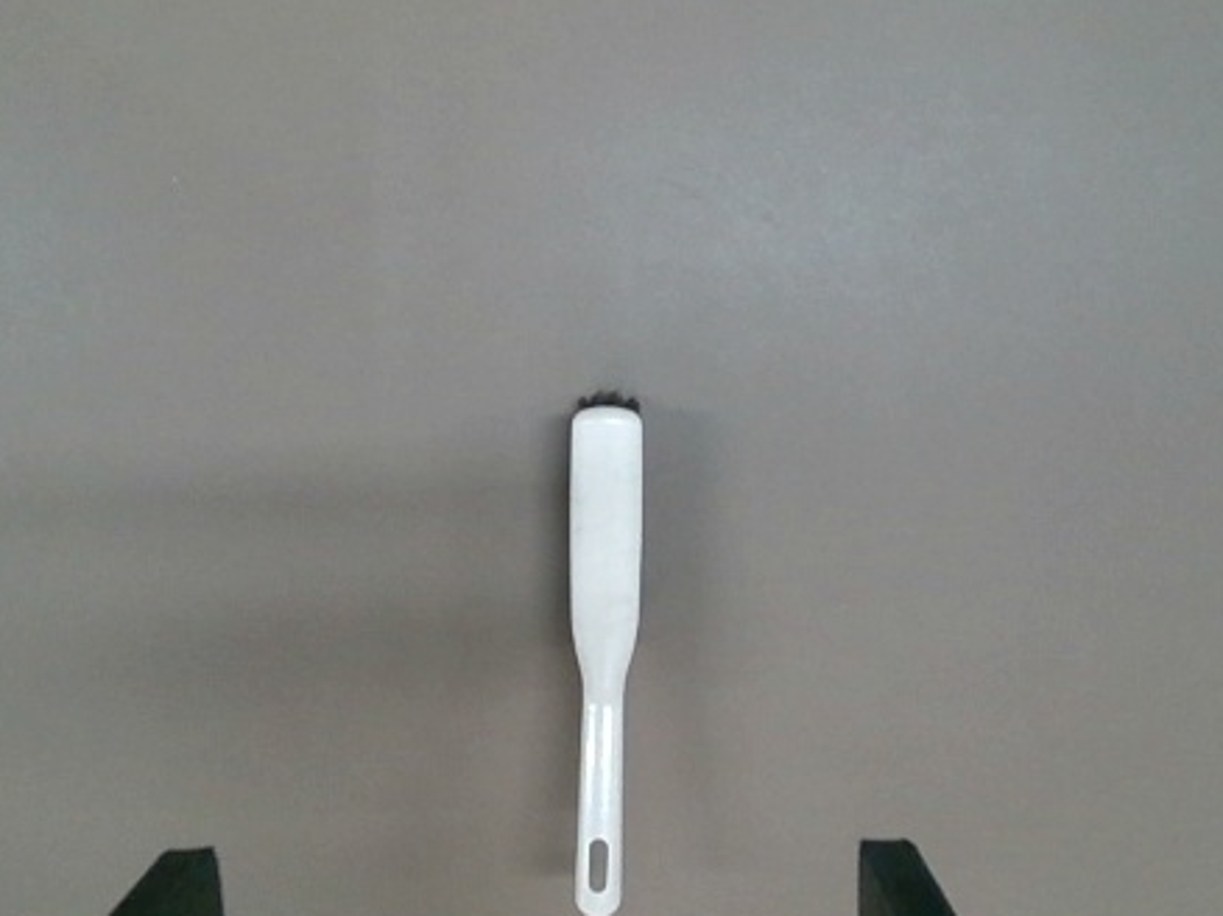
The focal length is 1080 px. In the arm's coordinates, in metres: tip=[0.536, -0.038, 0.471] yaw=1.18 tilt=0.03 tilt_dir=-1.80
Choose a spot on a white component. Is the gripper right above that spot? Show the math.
White component: pixel (610, 434)
Going straight down, the gripper lands at: (606, 482)
Gap right in the picture ≈ 0.002 m
Gap up in the picture ≈ 0.027 m
Picture right, in the arm's axes = (cos(yaw), sin(yaw)) = (cos(1.18), sin(1.18)) = (0.381, 0.925)
Picture up, in the arm's axes = (-sin(yaw), cos(yaw)) = (-0.925, 0.381)
Move = gap right × picture right + gap up × picture up = 0.002 × (0.381, 0.925) + 0.027 × (-0.925, 0.381) = (-0.024, 0.012) m
Target = tip + move = (0.536, -0.038) + (-0.024, 0.012) = (0.512, -0.026) m
Length of the move = √((-0.024)² + 0.012²) = 0.027 m
Lined up (within 0.02 m)? 0.027 ≥ 0.02, so no
